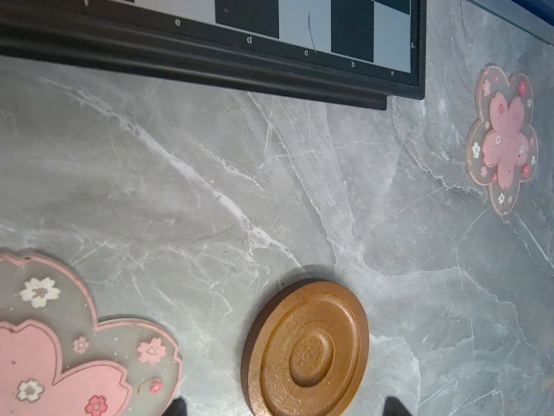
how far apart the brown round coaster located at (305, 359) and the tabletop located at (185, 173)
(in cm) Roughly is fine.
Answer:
15 cm
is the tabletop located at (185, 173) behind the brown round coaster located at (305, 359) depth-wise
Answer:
no
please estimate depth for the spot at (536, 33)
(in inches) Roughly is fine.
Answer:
17 in
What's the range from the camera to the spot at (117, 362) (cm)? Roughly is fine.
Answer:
18 cm
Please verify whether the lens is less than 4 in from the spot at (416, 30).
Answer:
no
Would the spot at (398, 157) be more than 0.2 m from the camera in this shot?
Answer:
yes
